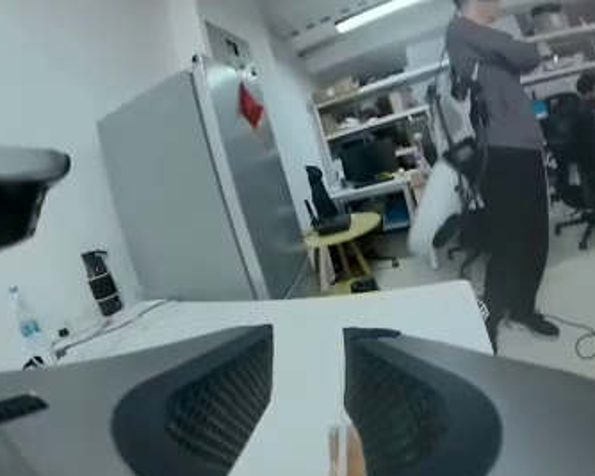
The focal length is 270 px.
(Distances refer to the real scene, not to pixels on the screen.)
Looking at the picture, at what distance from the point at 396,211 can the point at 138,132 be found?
3064 millimetres

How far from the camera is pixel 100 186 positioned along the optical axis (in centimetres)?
99.6

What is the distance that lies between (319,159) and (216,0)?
2.107 meters

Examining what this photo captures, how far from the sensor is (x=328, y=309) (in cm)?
60.9

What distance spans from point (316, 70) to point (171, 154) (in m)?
3.425

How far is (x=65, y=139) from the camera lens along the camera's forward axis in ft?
2.804

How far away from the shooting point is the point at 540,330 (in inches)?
42.62

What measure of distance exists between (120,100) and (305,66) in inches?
121.93

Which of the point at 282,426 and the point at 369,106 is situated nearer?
the point at 282,426

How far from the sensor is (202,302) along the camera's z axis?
84.9cm

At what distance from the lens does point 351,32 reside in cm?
298.7

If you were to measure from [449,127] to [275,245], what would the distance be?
2.805 feet

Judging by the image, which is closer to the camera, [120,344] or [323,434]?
[323,434]

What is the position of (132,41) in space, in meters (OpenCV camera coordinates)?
(-0.926, -1.034, 1.112)

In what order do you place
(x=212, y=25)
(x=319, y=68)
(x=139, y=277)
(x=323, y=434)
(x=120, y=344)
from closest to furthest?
(x=323, y=434) → (x=120, y=344) → (x=139, y=277) → (x=212, y=25) → (x=319, y=68)

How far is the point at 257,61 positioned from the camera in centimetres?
179.5

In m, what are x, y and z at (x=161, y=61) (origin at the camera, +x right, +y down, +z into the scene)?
(-0.819, -1.004, 1.282)

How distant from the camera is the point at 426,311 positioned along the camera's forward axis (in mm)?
485

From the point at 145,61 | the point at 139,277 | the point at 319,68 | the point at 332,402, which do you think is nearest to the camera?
the point at 332,402

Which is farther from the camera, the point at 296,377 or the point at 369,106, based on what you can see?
the point at 369,106

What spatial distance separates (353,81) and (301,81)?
0.734 meters

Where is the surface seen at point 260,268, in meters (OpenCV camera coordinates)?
(-0.110, 0.092, 0.818)

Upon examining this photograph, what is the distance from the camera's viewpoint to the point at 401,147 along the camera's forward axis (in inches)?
124.40
